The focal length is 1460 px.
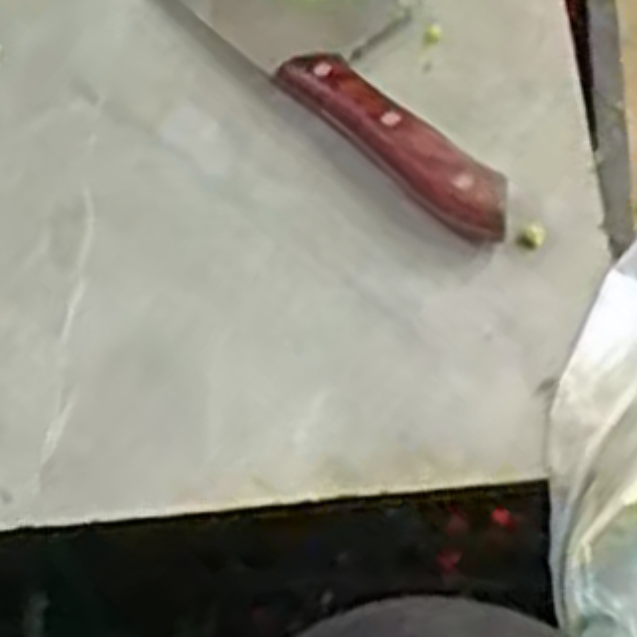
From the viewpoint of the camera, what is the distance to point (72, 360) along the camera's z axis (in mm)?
565

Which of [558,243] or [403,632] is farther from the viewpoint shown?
[558,243]

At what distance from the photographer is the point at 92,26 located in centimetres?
64.0

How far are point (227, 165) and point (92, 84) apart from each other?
74 millimetres

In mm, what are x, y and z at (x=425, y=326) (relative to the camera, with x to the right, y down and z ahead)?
(40, 3, 546)

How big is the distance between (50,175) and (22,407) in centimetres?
10.3

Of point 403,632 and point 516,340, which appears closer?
point 403,632

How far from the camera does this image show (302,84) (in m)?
0.593

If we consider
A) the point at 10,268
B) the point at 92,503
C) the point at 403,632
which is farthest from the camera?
the point at 10,268

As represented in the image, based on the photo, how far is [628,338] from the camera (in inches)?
21.27

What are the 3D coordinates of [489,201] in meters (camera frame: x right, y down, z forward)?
(0.065, -0.045, 0.554)

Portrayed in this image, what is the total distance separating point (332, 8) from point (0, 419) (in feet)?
0.729

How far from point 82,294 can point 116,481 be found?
3.32 inches

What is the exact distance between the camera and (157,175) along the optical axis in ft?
1.953

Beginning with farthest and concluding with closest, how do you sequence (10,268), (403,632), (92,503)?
1. (10,268)
2. (92,503)
3. (403,632)

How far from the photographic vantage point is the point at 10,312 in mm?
575

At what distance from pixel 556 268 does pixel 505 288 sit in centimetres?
2.2

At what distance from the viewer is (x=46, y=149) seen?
0.610m

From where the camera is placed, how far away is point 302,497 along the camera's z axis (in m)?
0.521

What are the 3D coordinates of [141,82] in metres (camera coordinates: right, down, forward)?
(-0.075, -0.100, 0.618)

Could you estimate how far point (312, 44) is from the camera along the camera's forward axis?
0.616 m

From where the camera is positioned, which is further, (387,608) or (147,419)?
(147,419)

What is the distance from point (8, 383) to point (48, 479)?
0.047 m
